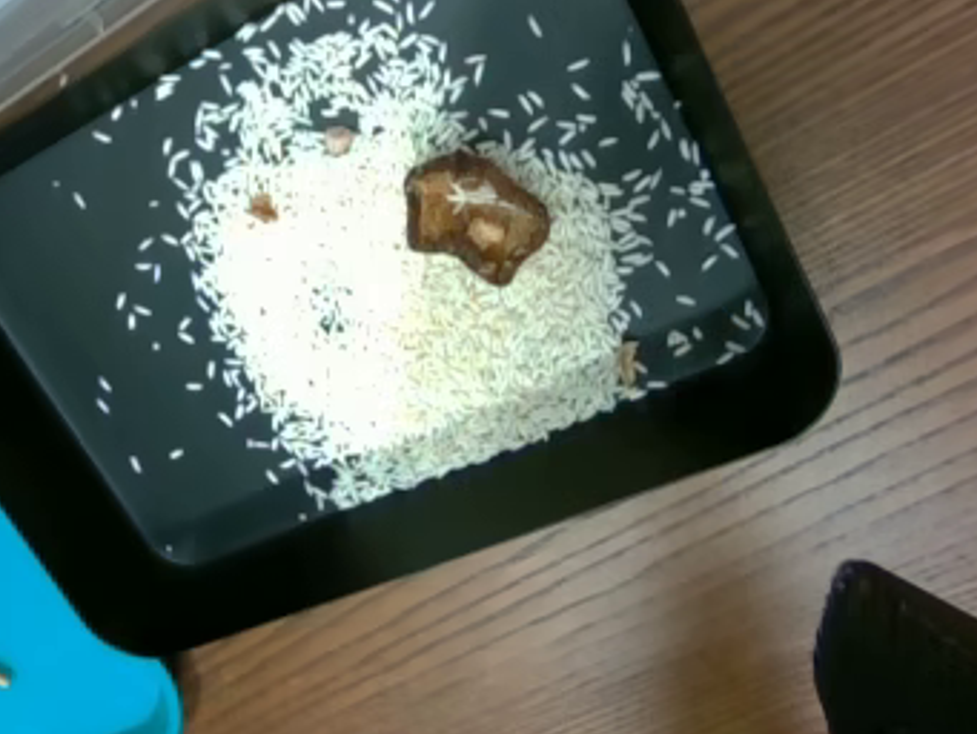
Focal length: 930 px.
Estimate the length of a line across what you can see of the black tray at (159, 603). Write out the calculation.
True size ~ 19.7 cm
Opposite edges: (198, 6), (470, 550)
Apparent size = sqrt((470 - 198)**2 + (550 - 6)**2) = 608 px
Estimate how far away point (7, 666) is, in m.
0.408
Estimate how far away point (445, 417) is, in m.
0.324
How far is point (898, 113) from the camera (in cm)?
26.7
